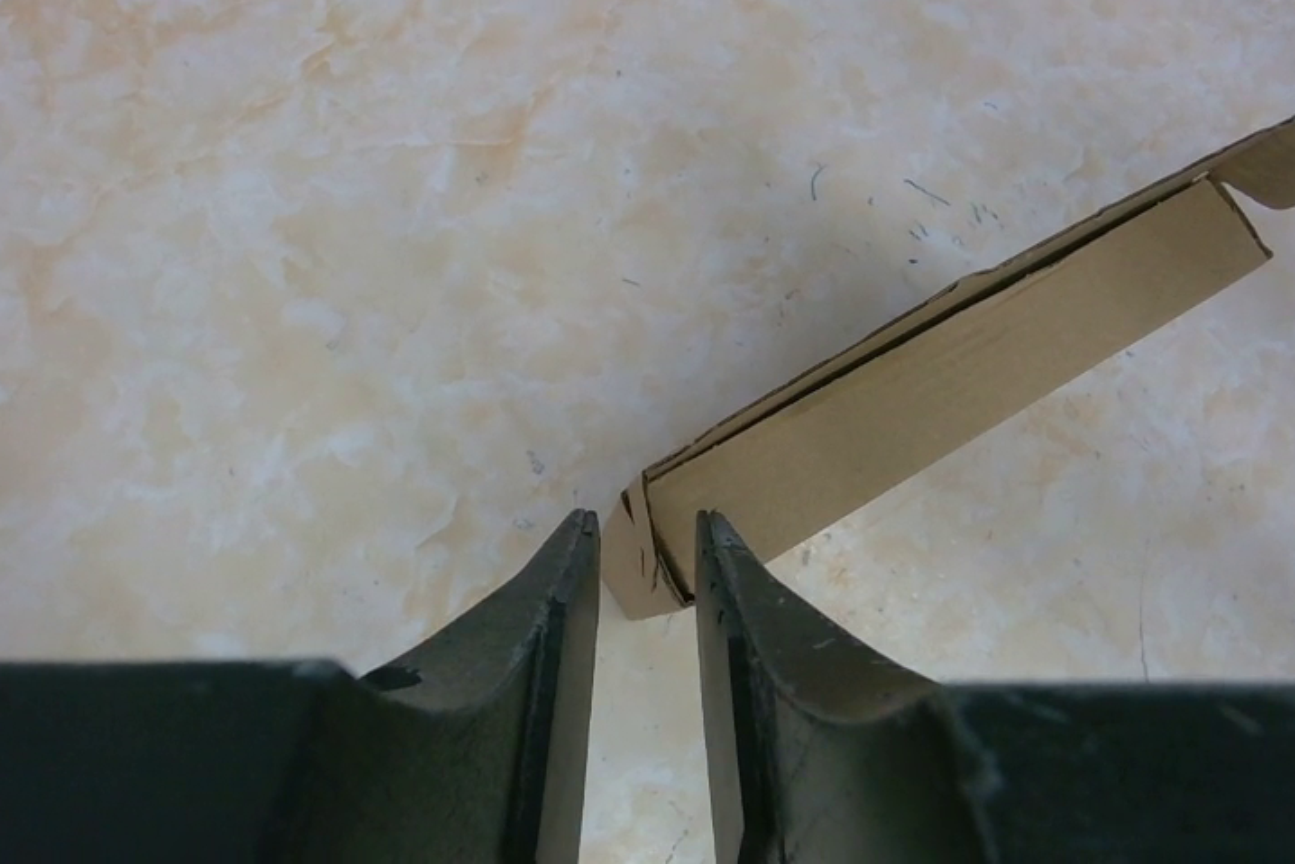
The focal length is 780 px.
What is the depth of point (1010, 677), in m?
0.32
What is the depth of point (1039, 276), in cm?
20.5
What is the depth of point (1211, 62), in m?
0.41
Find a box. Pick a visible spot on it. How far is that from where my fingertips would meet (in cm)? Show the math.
Where the fingertips would meet: pixel (645, 532), depth ≈ 14.9 cm
Box: pixel (864, 421), depth ≈ 19.1 cm
Forward = object depth - fingertip depth = 19.1 - 14.9 = 4.2 cm
Right of the fingertips ≈ 5.4 cm
Down from the fingertips ≈ -2.2 cm
Total distance = √(forward² + right² + down²) = √(4.2² + 5.4² + (-2.2)²) = 7.2 cm
